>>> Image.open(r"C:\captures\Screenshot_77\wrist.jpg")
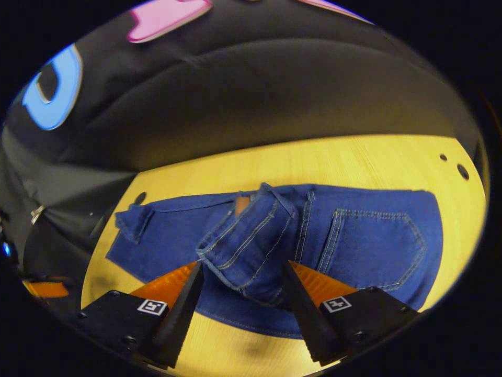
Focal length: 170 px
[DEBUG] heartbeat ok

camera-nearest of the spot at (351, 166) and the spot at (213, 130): The spot at (351, 166)
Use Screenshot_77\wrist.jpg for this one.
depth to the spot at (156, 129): 283 millimeters
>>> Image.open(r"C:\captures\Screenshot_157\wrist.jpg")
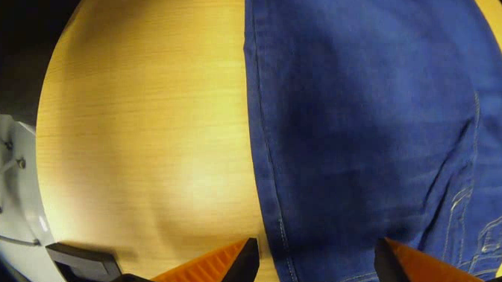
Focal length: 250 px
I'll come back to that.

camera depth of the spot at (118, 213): 150 millimeters
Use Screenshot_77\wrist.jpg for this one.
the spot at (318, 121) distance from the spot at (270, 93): 109 millimeters
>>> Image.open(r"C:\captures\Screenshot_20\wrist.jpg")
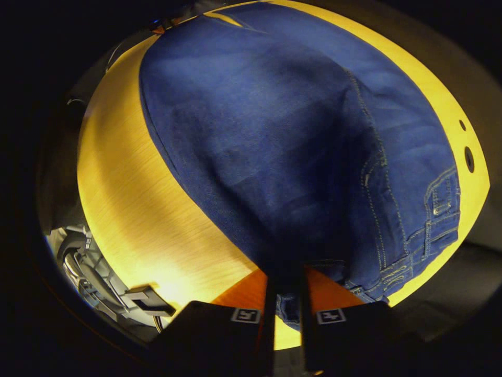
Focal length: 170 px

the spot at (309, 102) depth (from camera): 104 millimeters
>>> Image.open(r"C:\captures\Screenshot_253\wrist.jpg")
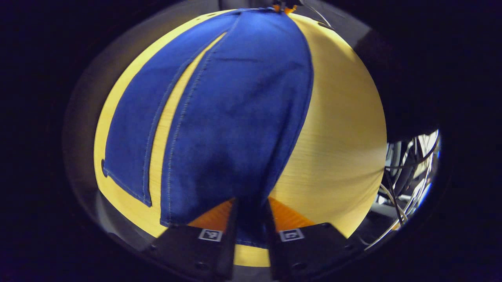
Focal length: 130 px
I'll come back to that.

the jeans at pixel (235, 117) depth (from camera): 132 millimeters
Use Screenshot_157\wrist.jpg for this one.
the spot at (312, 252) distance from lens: 139 millimeters
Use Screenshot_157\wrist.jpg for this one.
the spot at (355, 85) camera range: 150 millimeters
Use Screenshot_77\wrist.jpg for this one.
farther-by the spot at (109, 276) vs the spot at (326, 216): 57 millimeters
